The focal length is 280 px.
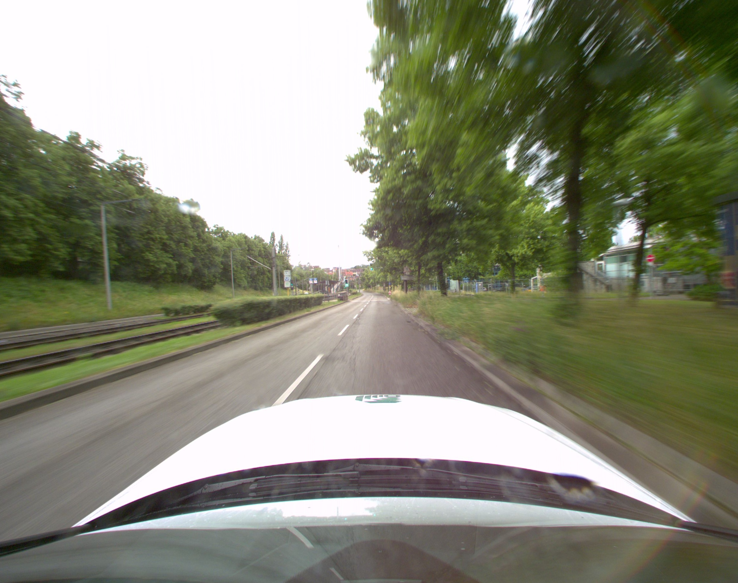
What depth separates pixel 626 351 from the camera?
2702 mm

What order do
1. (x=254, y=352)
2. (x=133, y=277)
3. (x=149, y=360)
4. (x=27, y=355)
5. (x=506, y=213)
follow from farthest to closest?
(x=133, y=277) > (x=27, y=355) > (x=254, y=352) > (x=149, y=360) > (x=506, y=213)

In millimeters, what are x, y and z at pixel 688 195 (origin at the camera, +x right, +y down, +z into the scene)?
(12248, -3645, 10751)

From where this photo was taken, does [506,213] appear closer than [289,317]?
Yes

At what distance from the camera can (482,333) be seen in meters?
6.19

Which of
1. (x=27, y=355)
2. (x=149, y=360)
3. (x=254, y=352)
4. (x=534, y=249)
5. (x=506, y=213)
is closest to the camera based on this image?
(x=506, y=213)

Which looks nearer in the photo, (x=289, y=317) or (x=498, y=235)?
(x=498, y=235)

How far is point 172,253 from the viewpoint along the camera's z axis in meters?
45.2

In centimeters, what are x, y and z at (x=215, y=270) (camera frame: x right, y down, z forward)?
(-3044, -371, 5287)

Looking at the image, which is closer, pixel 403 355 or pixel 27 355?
pixel 403 355

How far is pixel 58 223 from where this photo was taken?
26046 millimetres

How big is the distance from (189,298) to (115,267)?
955 centimetres

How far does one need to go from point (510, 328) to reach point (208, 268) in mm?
57163

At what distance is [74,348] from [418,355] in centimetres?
1136

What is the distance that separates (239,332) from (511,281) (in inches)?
1181

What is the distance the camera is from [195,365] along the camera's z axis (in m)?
5.98

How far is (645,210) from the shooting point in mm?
13644

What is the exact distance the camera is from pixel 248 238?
76508mm

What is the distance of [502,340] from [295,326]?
962 cm

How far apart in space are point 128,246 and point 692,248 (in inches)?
2172

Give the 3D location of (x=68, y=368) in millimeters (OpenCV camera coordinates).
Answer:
(-6167, 1570, 5566)

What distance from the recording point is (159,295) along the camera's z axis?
36.4 metres

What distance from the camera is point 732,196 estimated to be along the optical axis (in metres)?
9.23
